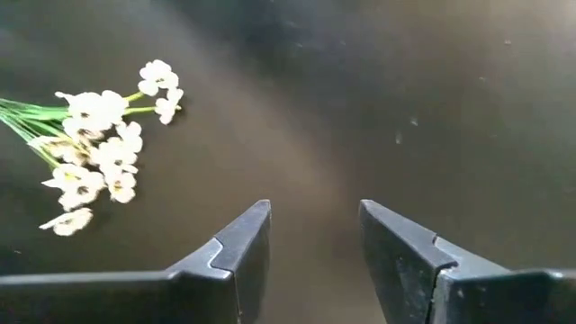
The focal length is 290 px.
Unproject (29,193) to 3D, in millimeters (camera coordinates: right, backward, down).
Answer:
(-285, -310, 33)

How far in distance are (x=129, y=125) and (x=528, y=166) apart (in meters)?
0.362

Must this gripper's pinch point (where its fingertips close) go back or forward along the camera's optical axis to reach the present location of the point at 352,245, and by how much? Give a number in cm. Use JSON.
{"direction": "forward", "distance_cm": 13.3}

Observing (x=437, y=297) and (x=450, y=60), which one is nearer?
(x=437, y=297)

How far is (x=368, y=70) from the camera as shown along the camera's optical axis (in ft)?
0.868

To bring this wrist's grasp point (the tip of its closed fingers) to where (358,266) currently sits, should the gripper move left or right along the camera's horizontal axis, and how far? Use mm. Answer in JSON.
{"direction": "right", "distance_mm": 42}

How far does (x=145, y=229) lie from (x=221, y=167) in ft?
0.315

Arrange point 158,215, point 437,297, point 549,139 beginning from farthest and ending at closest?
point 158,215
point 549,139
point 437,297

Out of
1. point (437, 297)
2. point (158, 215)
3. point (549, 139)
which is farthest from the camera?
point (158, 215)

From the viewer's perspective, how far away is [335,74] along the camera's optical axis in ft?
0.885

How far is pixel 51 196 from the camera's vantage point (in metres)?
0.304

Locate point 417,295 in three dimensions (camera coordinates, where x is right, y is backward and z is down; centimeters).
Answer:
(2.9, -6.8, 3.1)

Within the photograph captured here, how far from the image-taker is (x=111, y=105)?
28.7 cm

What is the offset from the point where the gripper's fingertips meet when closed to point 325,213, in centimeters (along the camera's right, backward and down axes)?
(1.6, -14.1, 2.5)

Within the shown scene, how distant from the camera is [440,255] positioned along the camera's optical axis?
0.066 meters

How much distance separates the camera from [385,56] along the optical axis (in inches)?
10.39

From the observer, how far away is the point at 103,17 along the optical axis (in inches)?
13.12

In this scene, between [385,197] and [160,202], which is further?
[160,202]

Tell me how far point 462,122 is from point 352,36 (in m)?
0.124

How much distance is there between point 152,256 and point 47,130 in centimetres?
17.0

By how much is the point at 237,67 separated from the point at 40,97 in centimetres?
23.6

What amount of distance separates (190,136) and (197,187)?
0.052 meters

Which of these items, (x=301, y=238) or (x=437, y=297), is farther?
(x=301, y=238)

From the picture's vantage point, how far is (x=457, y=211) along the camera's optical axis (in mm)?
231

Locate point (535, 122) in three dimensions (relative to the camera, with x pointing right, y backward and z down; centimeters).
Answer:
(19.3, -23.1, -3.2)

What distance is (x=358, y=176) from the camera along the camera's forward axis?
25.0 cm

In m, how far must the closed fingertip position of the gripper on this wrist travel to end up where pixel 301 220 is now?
0.148
